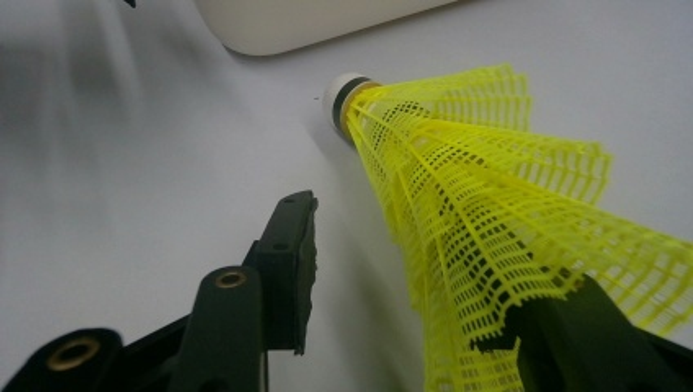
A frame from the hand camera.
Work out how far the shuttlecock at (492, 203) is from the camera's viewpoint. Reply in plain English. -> The depth is 8.1 cm.
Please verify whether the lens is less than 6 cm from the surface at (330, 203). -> No.
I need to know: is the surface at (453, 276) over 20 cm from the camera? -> No.
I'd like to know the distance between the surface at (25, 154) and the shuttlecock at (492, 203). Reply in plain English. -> Straight line: 20.3 cm.
